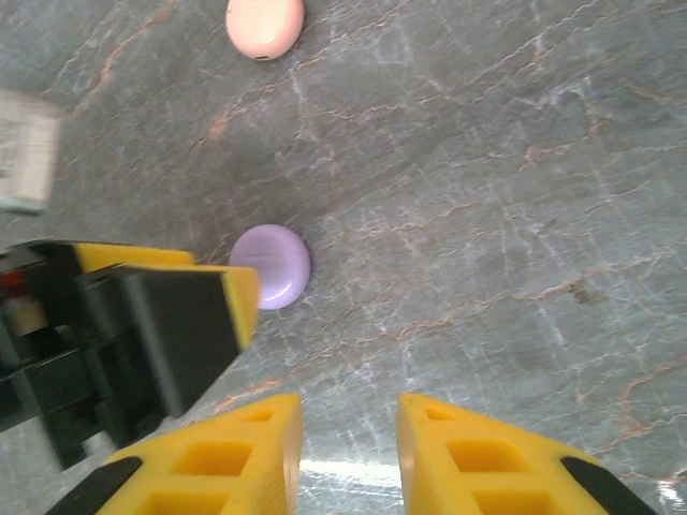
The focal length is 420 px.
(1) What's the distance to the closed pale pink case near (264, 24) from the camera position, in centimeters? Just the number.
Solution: 24.5
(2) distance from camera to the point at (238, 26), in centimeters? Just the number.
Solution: 25.0
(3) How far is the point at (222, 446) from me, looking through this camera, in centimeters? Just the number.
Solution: 7.0
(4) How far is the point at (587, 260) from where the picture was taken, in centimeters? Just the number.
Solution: 20.3
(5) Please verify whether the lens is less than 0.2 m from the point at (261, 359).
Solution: Nope.
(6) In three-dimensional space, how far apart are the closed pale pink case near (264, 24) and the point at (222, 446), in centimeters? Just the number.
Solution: 24.4
